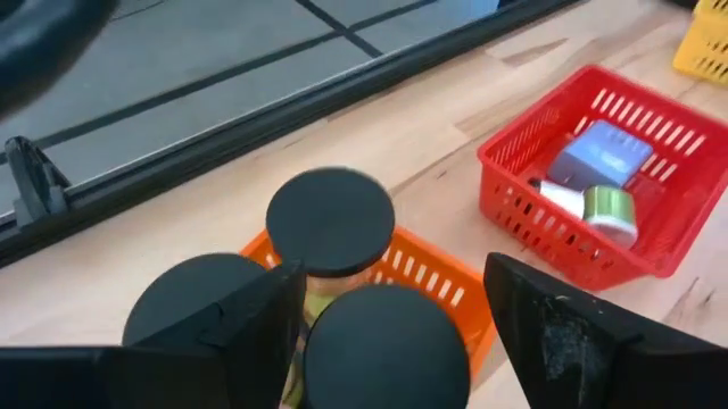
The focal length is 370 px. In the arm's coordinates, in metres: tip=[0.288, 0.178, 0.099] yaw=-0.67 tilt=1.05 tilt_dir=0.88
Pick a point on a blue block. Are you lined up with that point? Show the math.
Blue block: pixel (600, 160)
Going straight down, the gripper lands at: (379, 378)
Gap right in the image ≈ 0.156 m
Gap up in the image ≈ 0.134 m
Image right, in the arm's axes = (cos(yaw), sin(yaw)) = (cos(-0.67), sin(-0.67)) = (0.784, -0.621)
Image up, in the arm's axes = (-sin(yaw), cos(yaw)) = (0.621, 0.784)
Move = gap right × image right + gap up × image up = 0.156 × (0.784, -0.621) + 0.134 × (0.621, 0.784) = (0.206, 0.008) m
New position = tip + move = (0.288, 0.178) + (0.206, 0.008) = (0.494, 0.186) m
Distance to move = √(0.206² + 0.008²) = 0.206 m
Lined up (within 0.02 m)? 0.206 ≥ 0.02, so no
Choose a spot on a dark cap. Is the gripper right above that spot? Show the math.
Dark cap: pixel (330, 217)
Going straight down, the gripper lands at: (379, 378)
Gap right in the image ≈ -0.023 m
Gap up in the image ≈ 0.024 m
Image right, in the arm's axes = (cos(yaw), sin(yaw)) = (cos(-0.67), sin(-0.67)) = (0.784, -0.621)
Image up, in the arm's axes = (-sin(yaw), cos(yaw)) = (0.621, 0.784)
Move = gap right × image right + gap up × image up = -0.023 × (0.784, -0.621) + 0.024 × (0.621, 0.784) = (-0.003, 0.033) m
New position = tip + move = (0.288, 0.178) + (-0.003, 0.033) = (0.285, 0.211) m
Distance to move = √((-0.003)² + 0.033²) = 0.033 m
Lined up (within 0.02 m)? 0.033 ≥ 0.02, so no
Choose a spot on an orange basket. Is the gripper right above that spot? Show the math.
Orange basket: pixel (415, 266)
Going straight down, the gripper lands at: (379, 378)
Gap right in the image ≈ 0.016 m
Gap up in the image ≈ 0.041 m
Image right, in the arm's axes = (cos(yaw), sin(yaw)) = (cos(-0.67), sin(-0.67)) = (0.784, -0.621)
Image up, in the arm's axes = (-sin(yaw), cos(yaw)) = (0.621, 0.784)
Move = gap right × image right + gap up × image up = 0.016 × (0.784, -0.621) + 0.041 × (0.621, 0.784) = (0.038, 0.022) m
New position = tip + move = (0.288, 0.178) + (0.038, 0.022) = (0.326, 0.200) m
Distance to move = √(0.038² + 0.022²) = 0.044 m
Lined up (within 0.02 m)? 0.044 ≥ 0.02, so no
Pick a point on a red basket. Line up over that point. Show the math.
Red basket: pixel (676, 188)
Going straight down, the gripper lands at: (379, 378)
Gap right in the image ≈ 0.216 m
Gap up in the image ≈ 0.124 m
Image right, in the arm's axes = (cos(yaw), sin(yaw)) = (cos(-0.67), sin(-0.67)) = (0.784, -0.621)
Image up, in the arm's axes = (-sin(yaw), cos(yaw)) = (0.621, 0.784)
Move = gap right × image right + gap up × image up = 0.216 × (0.784, -0.621) + 0.124 × (0.621, 0.784) = (0.246, -0.037) m
New position = tip + move = (0.288, 0.178) + (0.246, -0.037) = (0.534, 0.141) m
Distance to move = √(0.246² + (-0.037)²) = 0.249 m
Already lined up (within 0.02 m)? 0.249 ≥ 0.02, so no
